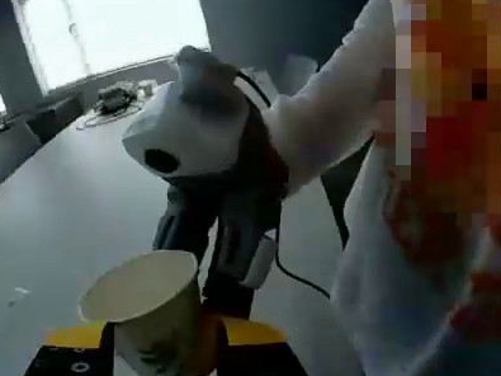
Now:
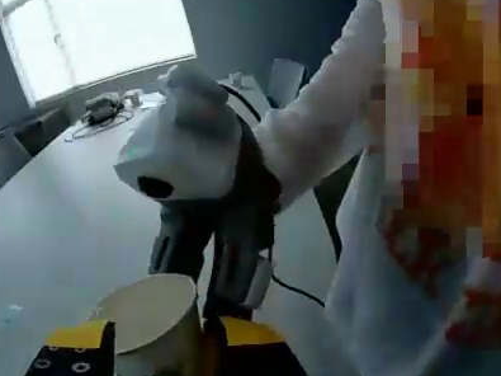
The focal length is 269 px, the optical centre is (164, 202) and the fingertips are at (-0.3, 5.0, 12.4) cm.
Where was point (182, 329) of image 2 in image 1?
[180, 305]
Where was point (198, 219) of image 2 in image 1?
[200, 199]
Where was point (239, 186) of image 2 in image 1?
[241, 163]
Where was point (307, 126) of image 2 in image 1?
[316, 113]
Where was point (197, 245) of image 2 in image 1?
[200, 228]
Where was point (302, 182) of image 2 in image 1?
[310, 169]
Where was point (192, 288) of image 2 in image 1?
[193, 263]
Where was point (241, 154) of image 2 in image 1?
[246, 130]
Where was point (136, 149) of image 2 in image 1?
[144, 122]
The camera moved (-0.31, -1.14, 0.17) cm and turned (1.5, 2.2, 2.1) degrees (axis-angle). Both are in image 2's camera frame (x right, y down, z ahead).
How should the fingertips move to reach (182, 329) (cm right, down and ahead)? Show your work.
Same point in image 1: (180, 305)
Lens distortion: too large to triangulate
Estimated depth ≈ 13.1 cm
Right of the camera ≈ 0.9 cm
Down from the camera ≈ 6.7 cm
From the fingertips = (right, down, depth) - fingertips = (0.9, 6.7, 13.1) - (-0.3, 5.0, 12.4) = (1.2, 1.7, 0.7) cm
Would closing now pinch that exact spot? maybe
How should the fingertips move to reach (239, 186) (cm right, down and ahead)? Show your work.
Same point in image 1: (241, 163)
Lens distortion: small
Corrected for the turn = (241, 163) rotated by (-1.5, -2.2, -2.1) degrees = (228, 168)
Shift in y = 168 - 186 = -18 px
Pixels from centre = 168 - 202 = -34 px
Depth = (focal length * move down - pixels from centre * move ahead) / shift = (269 * (-1.14) - (-34) * 0.17) / (-18) = (-306.66 - (-5.78)) / (-18) = -300.88 / (-18) = 16.7 cm
Right of the camera = (x - centre x) * depth / focal length = (239 - 164) * 16.7 / 269 = 4.7 cm
Down from the camera = (y - centre y) * depth / focal length = (186 - 202) * 16.7 / 269 = -1.0 cm
From the fingertips = (right, down, depth) - fingertips = (4.7, -1.0, 16.7) - (-0.3, 5.0, 12.4) = (5.0, -6.0, 4.3) cm
Would closing now pinch that exact spot? no
